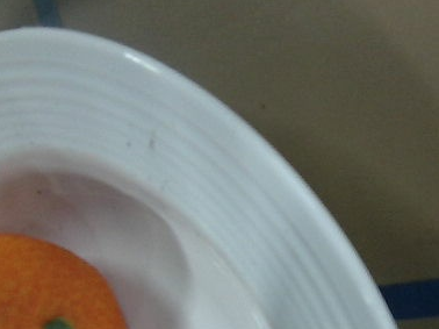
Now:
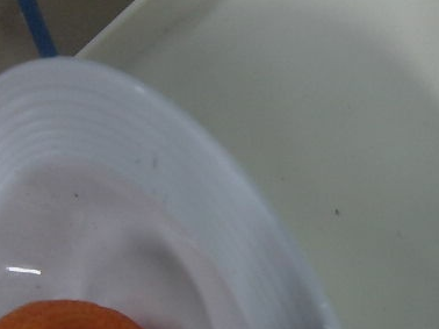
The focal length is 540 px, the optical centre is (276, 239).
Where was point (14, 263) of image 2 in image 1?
out of view
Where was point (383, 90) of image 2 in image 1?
out of view
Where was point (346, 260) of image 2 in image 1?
out of view
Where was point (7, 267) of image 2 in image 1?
out of view
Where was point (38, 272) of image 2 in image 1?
out of view
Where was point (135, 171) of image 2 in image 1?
moved
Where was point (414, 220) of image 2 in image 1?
out of view
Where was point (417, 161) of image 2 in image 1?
out of view
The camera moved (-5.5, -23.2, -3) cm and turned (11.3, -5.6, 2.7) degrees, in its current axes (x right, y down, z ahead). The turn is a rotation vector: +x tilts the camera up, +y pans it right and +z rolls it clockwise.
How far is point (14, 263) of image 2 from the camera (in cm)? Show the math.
Same point in image 1: out of view, so can't triangulate
Depth ≈ 19.1 cm
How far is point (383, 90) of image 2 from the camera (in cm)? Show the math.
Same point in image 1: out of view, so can't triangulate
Depth ≈ 15.9 cm
